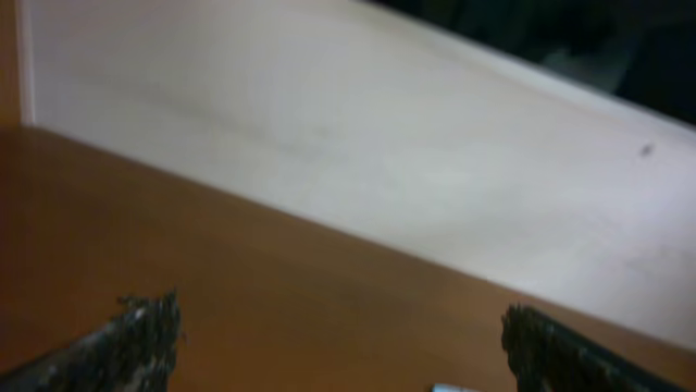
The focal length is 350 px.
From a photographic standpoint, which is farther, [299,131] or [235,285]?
[299,131]

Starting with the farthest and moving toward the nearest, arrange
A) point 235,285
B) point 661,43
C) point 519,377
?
point 661,43 → point 235,285 → point 519,377

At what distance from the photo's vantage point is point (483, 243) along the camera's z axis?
0.680 metres

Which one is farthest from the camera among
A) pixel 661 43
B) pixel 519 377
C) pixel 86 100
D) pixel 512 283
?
pixel 512 283

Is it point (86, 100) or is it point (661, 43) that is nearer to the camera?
point (661, 43)

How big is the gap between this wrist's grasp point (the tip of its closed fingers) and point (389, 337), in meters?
0.406

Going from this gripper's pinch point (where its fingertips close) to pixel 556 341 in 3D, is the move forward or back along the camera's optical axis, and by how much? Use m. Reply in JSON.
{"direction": "back", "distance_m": 0.018}

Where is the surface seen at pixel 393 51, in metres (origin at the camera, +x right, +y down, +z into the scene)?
(0.071, -0.231, 0.562)

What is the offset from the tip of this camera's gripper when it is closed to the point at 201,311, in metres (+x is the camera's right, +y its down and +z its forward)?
(-0.165, 0.096, 0.302)

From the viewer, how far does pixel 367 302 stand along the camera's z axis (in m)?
0.518

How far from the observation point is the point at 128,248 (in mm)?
444

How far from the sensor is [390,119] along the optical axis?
60.0 centimetres

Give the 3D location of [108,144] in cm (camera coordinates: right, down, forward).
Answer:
(-44.1, -9.6, 64.2)

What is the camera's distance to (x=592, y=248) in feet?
2.204

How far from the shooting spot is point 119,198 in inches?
20.84

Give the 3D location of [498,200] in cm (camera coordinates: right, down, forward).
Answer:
(27.4, 0.8, 64.5)

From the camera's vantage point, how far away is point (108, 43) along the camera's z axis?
575 millimetres

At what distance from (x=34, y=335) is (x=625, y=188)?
2.774 ft

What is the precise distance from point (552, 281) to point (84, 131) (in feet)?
3.078

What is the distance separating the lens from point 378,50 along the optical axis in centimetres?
56.3

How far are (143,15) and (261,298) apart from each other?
485 millimetres

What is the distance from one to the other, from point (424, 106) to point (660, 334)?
70.9 centimetres

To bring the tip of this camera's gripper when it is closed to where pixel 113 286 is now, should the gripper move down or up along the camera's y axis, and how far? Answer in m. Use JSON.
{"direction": "down", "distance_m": 0.065}

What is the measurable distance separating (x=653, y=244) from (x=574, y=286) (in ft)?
0.518

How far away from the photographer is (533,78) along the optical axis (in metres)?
0.567

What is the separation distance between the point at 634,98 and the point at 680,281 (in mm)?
387

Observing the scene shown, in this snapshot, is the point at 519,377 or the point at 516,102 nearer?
the point at 519,377
